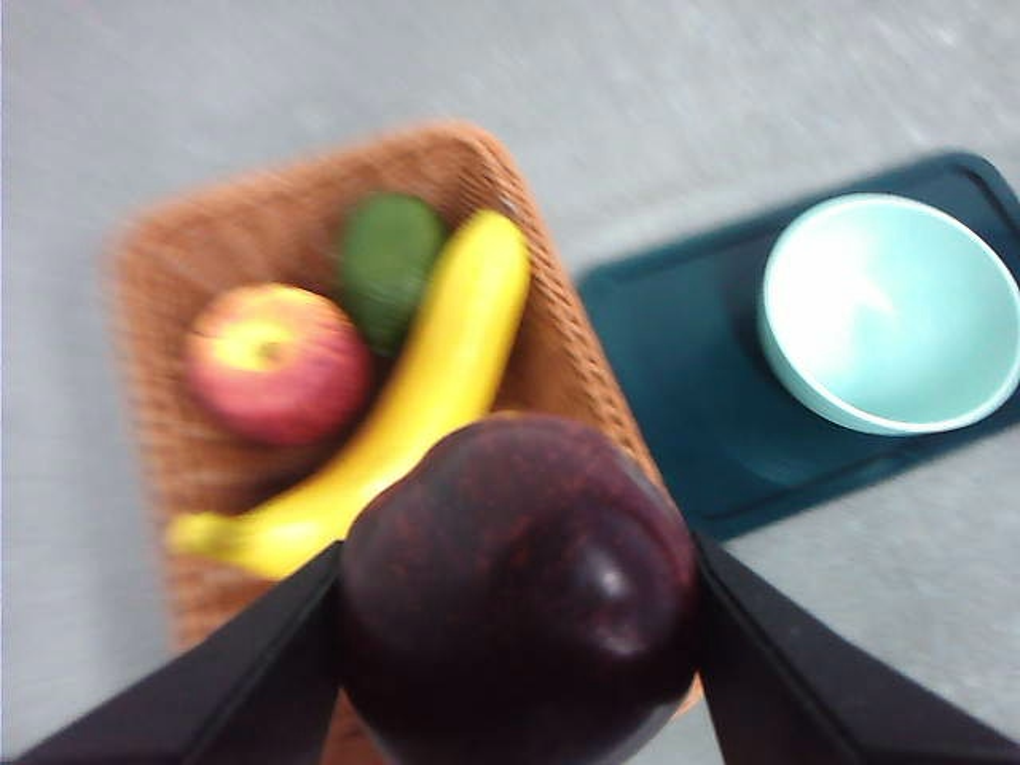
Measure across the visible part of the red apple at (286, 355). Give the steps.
Real size ≈ 6.8 cm
Opposite edges: (221, 421), (336, 306)
Size in the image = √((336 − 221)² + (421 − 306)²) = 163 px
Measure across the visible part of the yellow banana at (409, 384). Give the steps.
Real size ≈ 17.9 cm
Opposite edges: (234, 563), (528, 263)
Size in the image = √((528 − 234)² + (563 − 263)²) = 420 px
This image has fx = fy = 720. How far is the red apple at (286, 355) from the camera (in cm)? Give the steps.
Distance from the camera = focal length × real size ÷ size in the image = 720 × 6.8 ÷ 163 = 30.0 cm
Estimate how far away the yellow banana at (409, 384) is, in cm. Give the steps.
Distance from the camera = focal length × real size ÷ size in the image = 720 × 17.9 ÷ 420 = 30.7 cm
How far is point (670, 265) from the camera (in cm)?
40.6
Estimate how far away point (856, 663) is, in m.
0.081
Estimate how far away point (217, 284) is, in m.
0.365
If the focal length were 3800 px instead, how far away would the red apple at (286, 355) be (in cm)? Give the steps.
Distance from the camera = focal length × real size ÷ size in the image = 3800 × 6.8 ÷ 163 = 158.5 cm
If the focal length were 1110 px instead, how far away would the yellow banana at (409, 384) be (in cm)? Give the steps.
Distance from the camera = focal length × real size ÷ size in the image = 1110 × 17.9 ÷ 420 = 47.3 cm
